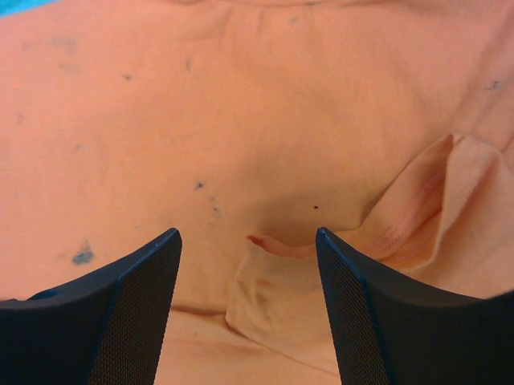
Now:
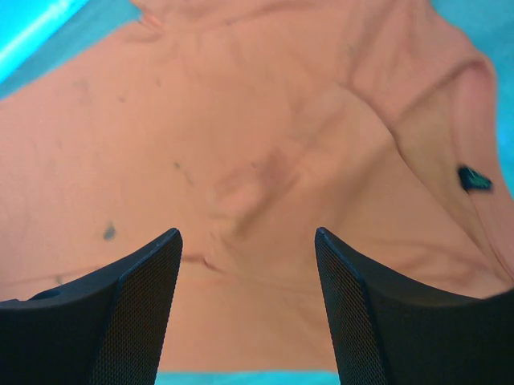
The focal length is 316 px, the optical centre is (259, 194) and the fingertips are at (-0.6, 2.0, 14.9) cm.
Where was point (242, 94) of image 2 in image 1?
[316, 108]
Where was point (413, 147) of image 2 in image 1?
out of view
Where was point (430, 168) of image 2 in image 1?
out of view
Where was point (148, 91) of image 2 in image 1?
[171, 75]
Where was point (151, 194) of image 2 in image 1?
[154, 216]
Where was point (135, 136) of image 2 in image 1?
[140, 133]
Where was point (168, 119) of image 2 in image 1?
[195, 120]
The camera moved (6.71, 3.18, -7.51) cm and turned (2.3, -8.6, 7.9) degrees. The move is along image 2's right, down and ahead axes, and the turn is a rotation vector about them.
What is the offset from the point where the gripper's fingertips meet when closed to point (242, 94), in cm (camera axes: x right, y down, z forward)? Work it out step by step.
Match in image 1: (316, 108)
Lens distortion: small
With the camera's turn undone = (316, 108) rotated by (-2.3, 8.6, -7.9) degrees = (354, 108)
Disparity in x = 354 − 242 = 112 px
Pixels from centre = 354 − 259 = 95 px
Depth = (focal length × move right − pixels from centre × move ahead) / disparity = (316 × 6.71 − 95 × (-7.51)) / 112 = (2120.36 − (-713.45)) / 112 = 2833.81 / 112 = 25.3 cm
Right of the camera = (x − centre x) × depth / focal length = (242 − 259) × 25.3 / 316 = -1.4 cm
Down from the camera = (y − centre y) × depth / focal length = (94 − 194) × 25.3 / 316 = -8.0 cm
From the fingertips = (right, down, depth) − fingertips = (-1.4, -8.0, 25.3) − (-0.6, 2.0, 14.9) = (-0.8, -10.0, 10.4) cm
Is that point where the fingertips would close? no
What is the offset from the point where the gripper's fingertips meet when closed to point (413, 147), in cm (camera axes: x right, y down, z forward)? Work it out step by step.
Match in image 1: out of view, so can't triangulate
Estimated depth ≈ 21.3 cm
Right of the camera = (x − centre x) × depth / focal length = (413 − 259) × 21.3 / 316 = 10.4 cm
Down from the camera = (y − centre y) × depth / focal length = (147 − 194) × 21.3 / 316 = -3.2 cm
From the fingertips = (right, down, depth) − fingertips = (10.4, -3.2, 21.3) − (-0.6, 2.0, 14.9) = (11.0, -5.2, 6.4) cm
Is that point where the fingertips would close? no
